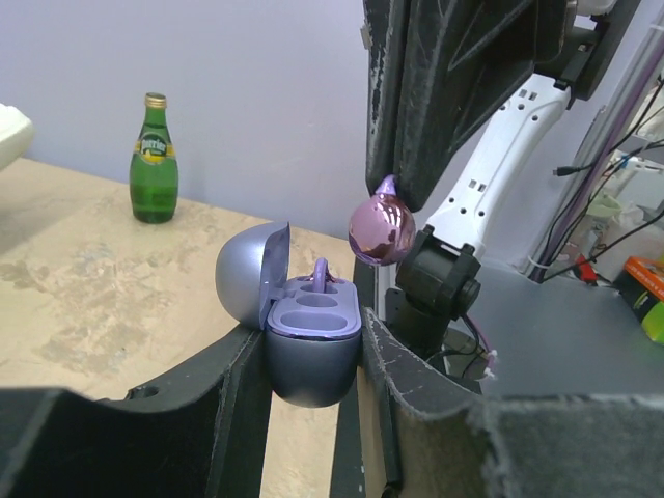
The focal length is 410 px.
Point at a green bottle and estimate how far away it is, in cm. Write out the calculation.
Pixel: (153, 171)
Endpoints: (154, 93), (154, 223)
Size in pixels = 223 - 93 = 130 px
Physical size ≈ 18.9 cm
Depth = focal length * physical size / size in pixels = 410 * 18.9 / 130 = 59.6 cm
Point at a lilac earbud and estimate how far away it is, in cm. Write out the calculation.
Pixel: (381, 230)
Endpoints: (366, 200), (396, 261)
Size in pixels = sqrt((396 - 366)^2 + (261 - 200)^2) = 68 px
Physical size ≈ 1.8 cm
Depth = focal length * physical size / size in pixels = 410 * 1.8 / 68 = 10.9 cm
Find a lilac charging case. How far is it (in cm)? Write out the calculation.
Pixel: (307, 313)
Endpoints: (248, 229), (346, 391)
Size in pixels = sqrt((346 - 248)^2 + (391 - 229)^2) = 189 px
Physical size ≈ 5.4 cm
Depth = focal length * physical size / size in pixels = 410 * 5.4 / 189 = 11.7 cm
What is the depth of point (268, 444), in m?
0.357
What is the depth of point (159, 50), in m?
0.649
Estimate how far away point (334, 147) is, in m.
0.696
